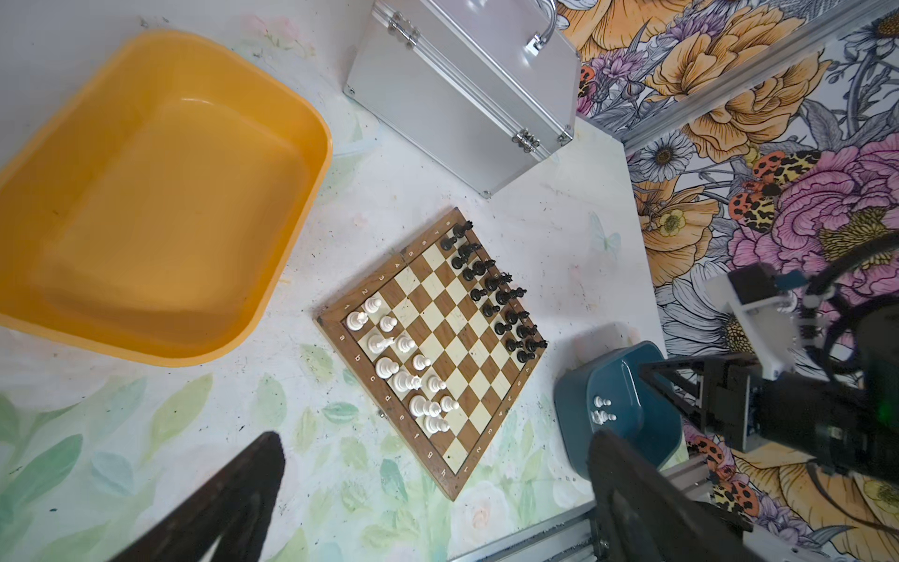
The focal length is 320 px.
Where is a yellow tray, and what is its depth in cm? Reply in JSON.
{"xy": [160, 195], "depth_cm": 28.0}
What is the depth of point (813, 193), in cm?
58.6
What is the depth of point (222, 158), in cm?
31.3
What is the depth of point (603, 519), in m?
0.090
